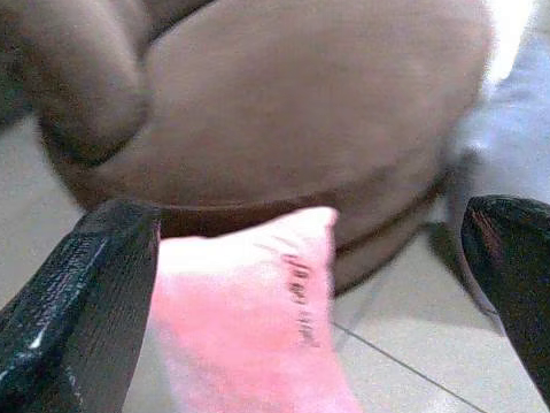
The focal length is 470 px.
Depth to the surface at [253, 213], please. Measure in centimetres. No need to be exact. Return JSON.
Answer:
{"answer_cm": 55}
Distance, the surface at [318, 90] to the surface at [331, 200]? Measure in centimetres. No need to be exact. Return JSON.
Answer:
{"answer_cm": 14}
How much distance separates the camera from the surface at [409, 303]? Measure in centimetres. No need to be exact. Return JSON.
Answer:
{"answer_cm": 82}
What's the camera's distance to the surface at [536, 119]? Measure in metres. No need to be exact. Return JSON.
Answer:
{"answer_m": 0.55}
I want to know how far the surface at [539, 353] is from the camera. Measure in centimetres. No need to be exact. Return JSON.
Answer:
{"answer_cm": 8}
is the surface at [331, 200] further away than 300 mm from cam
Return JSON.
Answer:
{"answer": true}
